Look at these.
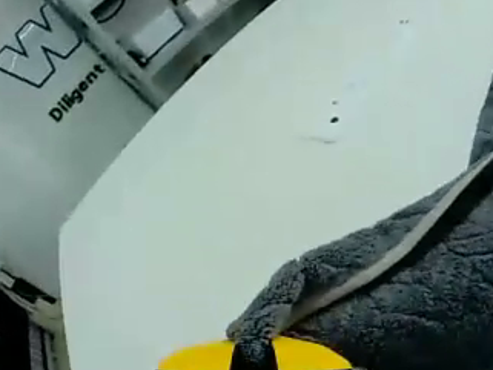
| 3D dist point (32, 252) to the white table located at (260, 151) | 2.44 meters |
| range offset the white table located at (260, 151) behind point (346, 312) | 0.28 meters |
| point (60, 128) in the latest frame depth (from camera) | 2.11 meters |
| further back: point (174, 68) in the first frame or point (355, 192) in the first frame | point (174, 68) in the first frame |
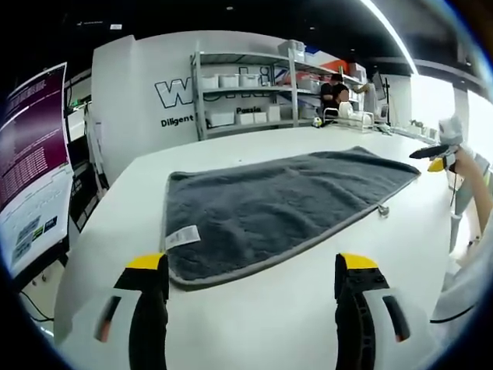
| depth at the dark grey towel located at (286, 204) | 0.27 meters |
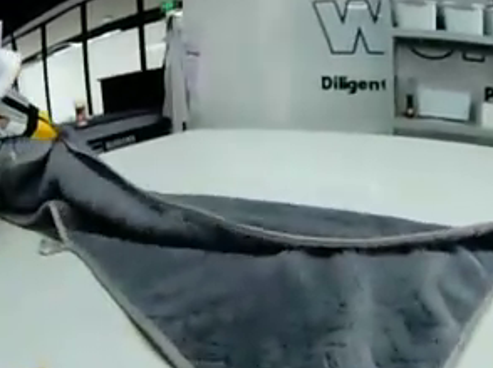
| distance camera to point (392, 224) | 0.34 meters |
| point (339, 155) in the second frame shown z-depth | 0.47 meters |
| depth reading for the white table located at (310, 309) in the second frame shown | 0.12 meters |
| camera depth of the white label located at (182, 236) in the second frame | 0.22 meters |
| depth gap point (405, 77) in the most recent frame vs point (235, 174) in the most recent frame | 1.79 meters |
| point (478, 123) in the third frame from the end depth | 0.22 meters |
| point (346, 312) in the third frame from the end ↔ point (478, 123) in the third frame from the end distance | 0.21 meters |
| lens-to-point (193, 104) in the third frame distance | 2.94 meters |
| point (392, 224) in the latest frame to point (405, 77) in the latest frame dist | 2.48 meters |
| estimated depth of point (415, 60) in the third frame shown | 2.35 meters |
